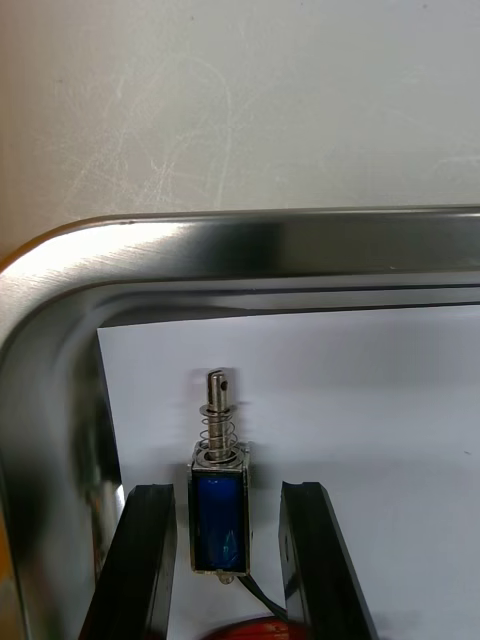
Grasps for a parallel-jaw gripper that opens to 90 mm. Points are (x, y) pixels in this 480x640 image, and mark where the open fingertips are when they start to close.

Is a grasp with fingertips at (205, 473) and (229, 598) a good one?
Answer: No

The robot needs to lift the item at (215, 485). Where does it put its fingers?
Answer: [[148, 463], [289, 460]]

